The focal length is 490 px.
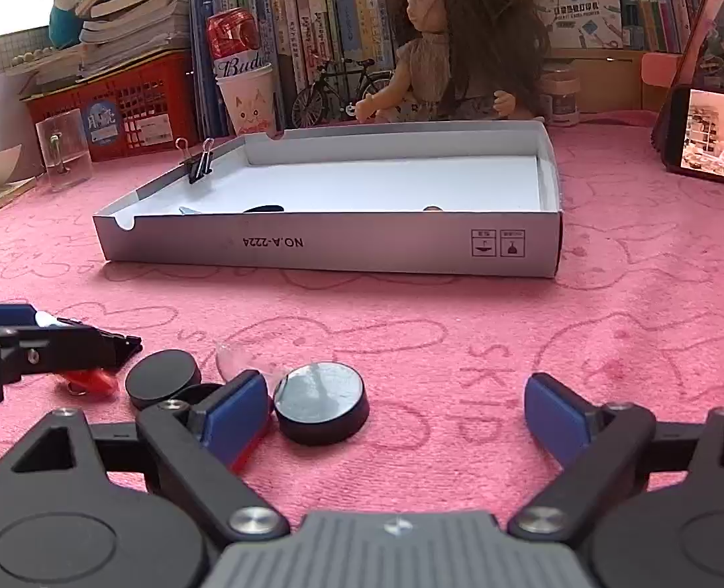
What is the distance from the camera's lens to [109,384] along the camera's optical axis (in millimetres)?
200

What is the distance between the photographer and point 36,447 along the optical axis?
7.3 centimetres

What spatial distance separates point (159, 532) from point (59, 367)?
0.159m

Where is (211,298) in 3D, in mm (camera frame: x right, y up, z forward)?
(-82, -3, 261)

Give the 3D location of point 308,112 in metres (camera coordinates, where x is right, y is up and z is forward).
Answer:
(-0.078, 0.252, 0.658)

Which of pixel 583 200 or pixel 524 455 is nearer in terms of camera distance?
pixel 524 455

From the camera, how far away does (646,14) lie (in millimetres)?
472

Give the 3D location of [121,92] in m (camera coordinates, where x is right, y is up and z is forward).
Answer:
(-0.397, 0.317, 0.686)

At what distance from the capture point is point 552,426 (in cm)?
12.0

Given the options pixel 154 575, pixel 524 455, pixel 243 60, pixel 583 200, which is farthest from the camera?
pixel 243 60

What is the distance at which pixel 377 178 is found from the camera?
0.407m

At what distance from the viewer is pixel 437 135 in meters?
0.435

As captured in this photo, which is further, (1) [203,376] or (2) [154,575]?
(1) [203,376]

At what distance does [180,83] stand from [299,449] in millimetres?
664

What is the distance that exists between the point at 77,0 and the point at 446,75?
0.671 m

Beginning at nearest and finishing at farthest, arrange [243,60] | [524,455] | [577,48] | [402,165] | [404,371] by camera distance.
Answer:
[524,455] < [404,371] < [402,165] < [577,48] < [243,60]

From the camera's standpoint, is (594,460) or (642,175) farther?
(642,175)

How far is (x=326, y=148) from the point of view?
1.550 feet

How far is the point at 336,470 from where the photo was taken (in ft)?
0.504

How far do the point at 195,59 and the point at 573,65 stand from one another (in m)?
0.535

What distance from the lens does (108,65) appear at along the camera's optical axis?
0.653 m

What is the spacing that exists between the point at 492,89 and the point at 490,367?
0.388 metres

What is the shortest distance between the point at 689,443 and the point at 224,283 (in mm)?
245
